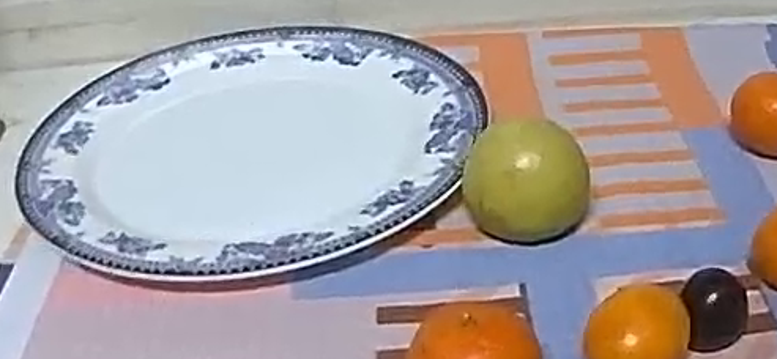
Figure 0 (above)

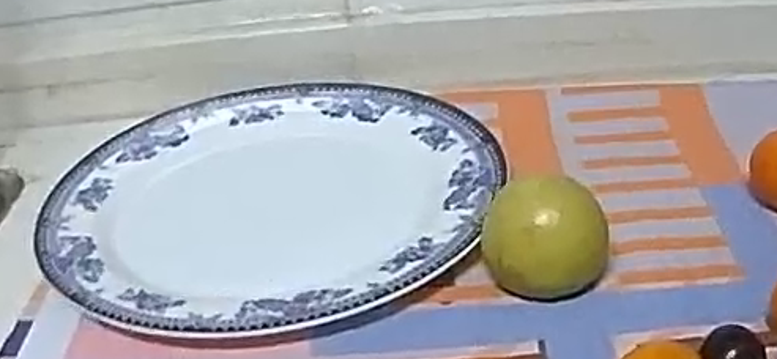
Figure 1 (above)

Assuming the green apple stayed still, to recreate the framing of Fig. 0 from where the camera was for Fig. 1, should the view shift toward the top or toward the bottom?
toward the bottom
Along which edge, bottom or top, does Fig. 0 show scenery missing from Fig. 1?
bottom
